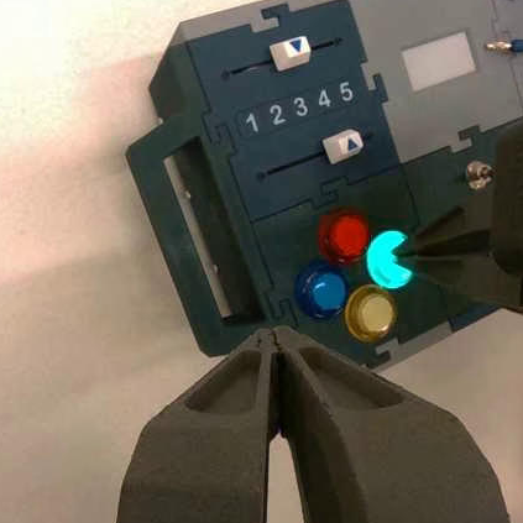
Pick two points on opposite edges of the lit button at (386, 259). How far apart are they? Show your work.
Actual size ≈ 3.4 cm
Edges: (381, 232), (393, 289)
Size in the image = √((393 - 381)² + (289 - 232)²) = 58 px
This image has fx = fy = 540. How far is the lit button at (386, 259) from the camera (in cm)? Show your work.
Depth = focal length · actual size / size in the image = 540 · 3.4 / 58 = 31.7 cm
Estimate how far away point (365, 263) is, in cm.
30.8
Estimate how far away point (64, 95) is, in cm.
32.1
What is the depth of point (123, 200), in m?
0.34
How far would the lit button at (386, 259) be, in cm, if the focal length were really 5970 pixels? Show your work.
Depth = focal length · actual size / size in the image = 5970 · 3.4 / 58 = 350.0 cm
